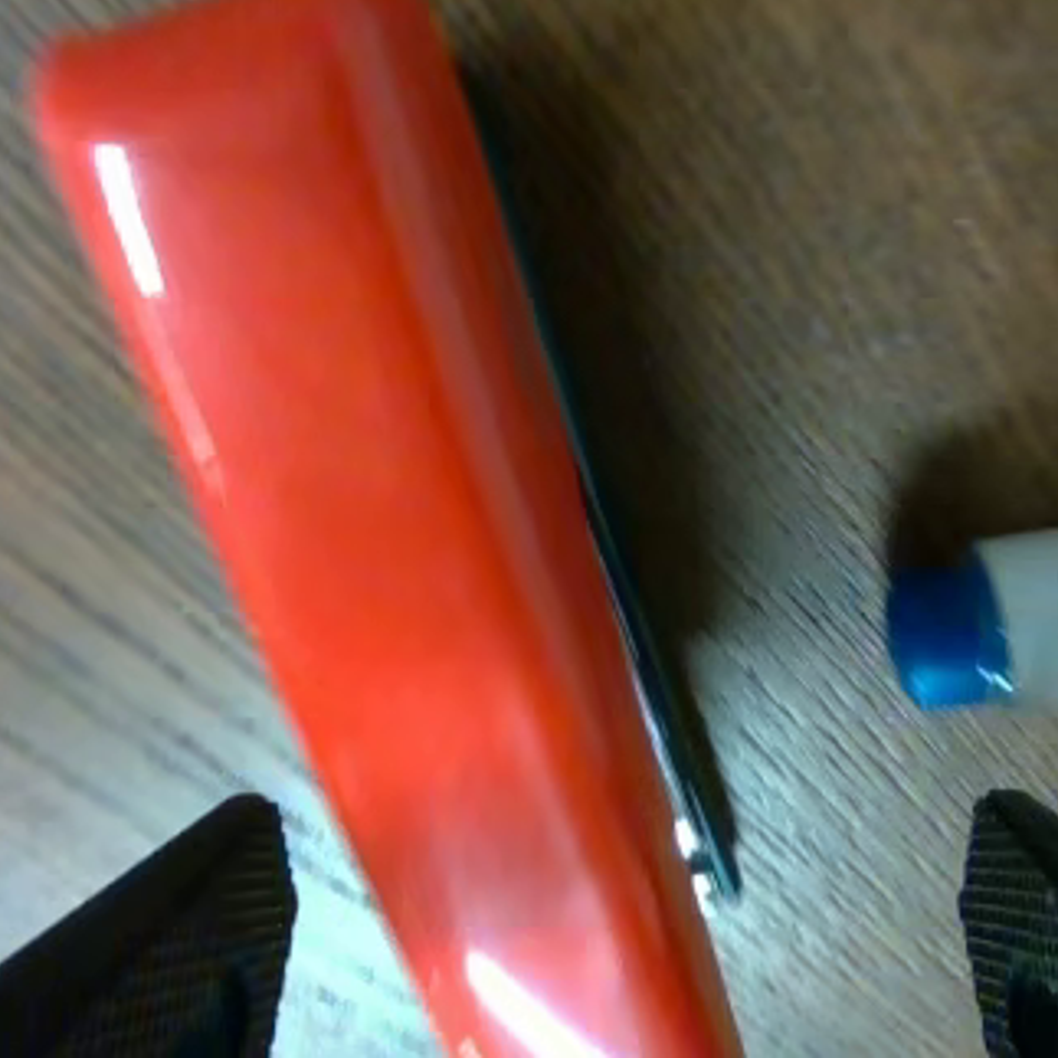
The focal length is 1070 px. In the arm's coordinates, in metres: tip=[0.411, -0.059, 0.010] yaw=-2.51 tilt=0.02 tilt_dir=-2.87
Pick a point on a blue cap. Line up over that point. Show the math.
Blue cap: pixel (948, 637)
Going straight down, the gripper lands at: (630, 848)
Error right in the picture ≈ 0.028 m
Error up in the picture ≈ 0.018 m
Picture right, in the arm's axes = (cos(yaw), sin(yaw)) = (cos(-2.51), sin(-2.51)) = (-0.807, -0.590)
Picture up, in the arm's axes = (-sin(yaw), cos(yaw)) = (0.590, -0.807)
Move = error right * picture right + error up * picture up = 0.028 * (-0.807, -0.590) + 0.018 * (0.590, -0.807) = (-0.012, -0.031) m
New position = tip + move = (0.411, -0.059) + (-0.012, -0.031) = (0.399, -0.090) m
Distance to move = sqrt((-0.012)^2 + (-0.031)^2) = 0.033 m
Already lined up (within 0.02 m)? 0.033 >= 0.02, so no
